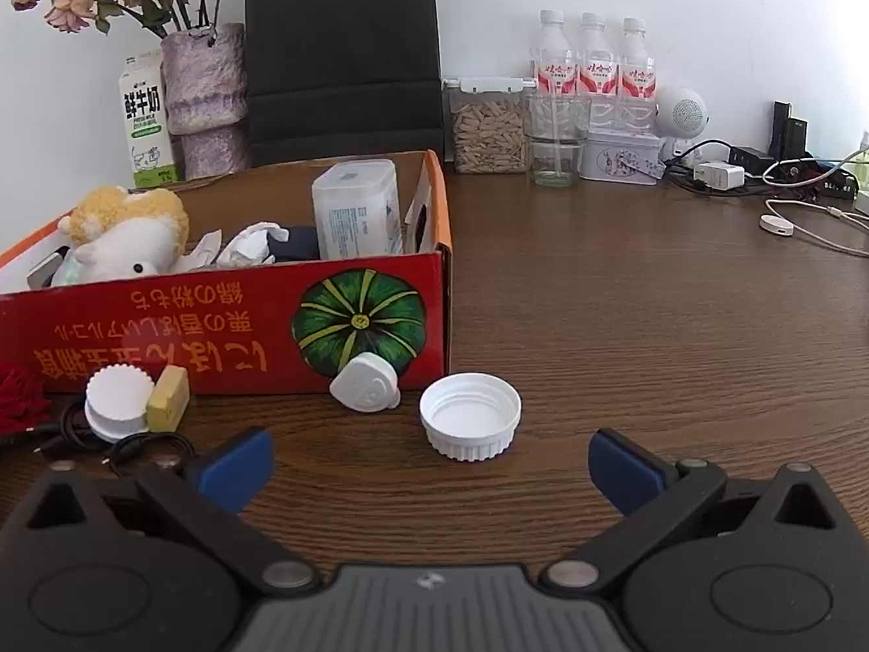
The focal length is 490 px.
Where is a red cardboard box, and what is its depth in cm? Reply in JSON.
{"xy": [262, 329], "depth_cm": 20.6}
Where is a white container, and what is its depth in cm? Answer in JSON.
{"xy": [614, 155], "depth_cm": 54.9}
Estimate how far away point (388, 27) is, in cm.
50.9
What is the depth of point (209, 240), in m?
0.38
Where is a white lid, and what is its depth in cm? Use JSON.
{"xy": [469, 411], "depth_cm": 19.6}
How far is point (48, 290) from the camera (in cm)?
18.8
